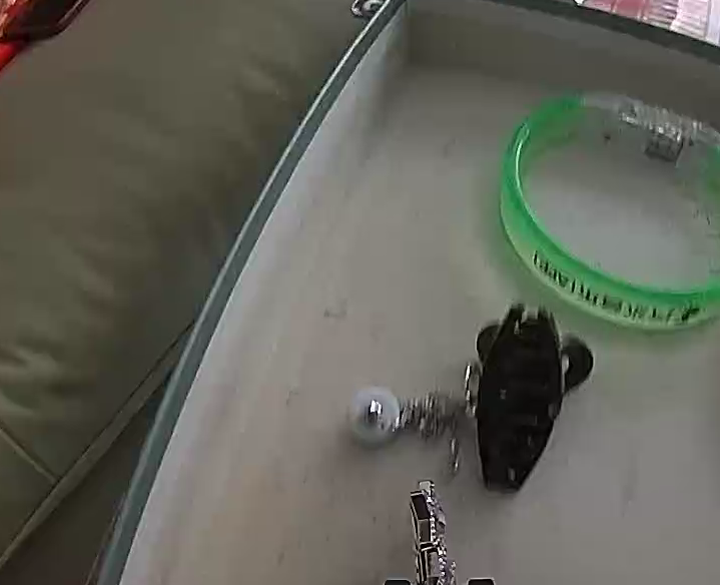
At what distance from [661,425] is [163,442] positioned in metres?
0.112

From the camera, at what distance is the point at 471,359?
0.146 metres

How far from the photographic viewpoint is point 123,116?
1.209 feet

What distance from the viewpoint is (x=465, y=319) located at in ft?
0.499

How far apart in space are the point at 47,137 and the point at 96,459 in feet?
0.707

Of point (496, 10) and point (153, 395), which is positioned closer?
point (496, 10)

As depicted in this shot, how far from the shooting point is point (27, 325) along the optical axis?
12.34 inches

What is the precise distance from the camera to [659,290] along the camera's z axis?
13.5 cm

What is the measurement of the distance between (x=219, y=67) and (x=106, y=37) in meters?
0.120

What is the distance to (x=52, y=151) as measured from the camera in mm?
366

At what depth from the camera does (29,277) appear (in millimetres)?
325

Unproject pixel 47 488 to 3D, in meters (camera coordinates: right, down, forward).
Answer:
(-0.182, 0.100, 0.308)

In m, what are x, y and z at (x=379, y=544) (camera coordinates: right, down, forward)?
(0.004, 0.054, 0.126)

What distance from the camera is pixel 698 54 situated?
0.536 ft

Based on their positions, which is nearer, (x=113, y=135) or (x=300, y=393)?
(x=300, y=393)

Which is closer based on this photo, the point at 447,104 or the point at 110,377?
the point at 447,104

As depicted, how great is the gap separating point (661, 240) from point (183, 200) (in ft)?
0.881
